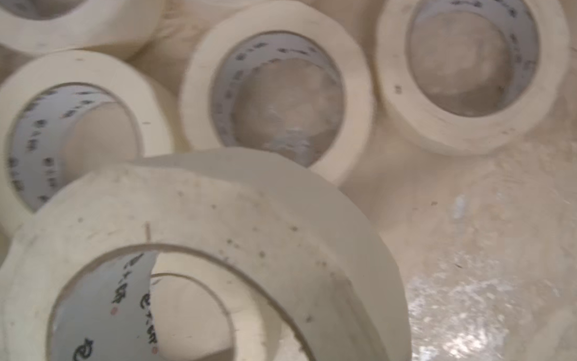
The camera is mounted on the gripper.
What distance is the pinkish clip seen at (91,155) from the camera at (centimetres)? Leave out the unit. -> No pinkish clip in this image.
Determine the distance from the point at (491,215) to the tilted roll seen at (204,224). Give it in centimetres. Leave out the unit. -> 21.2
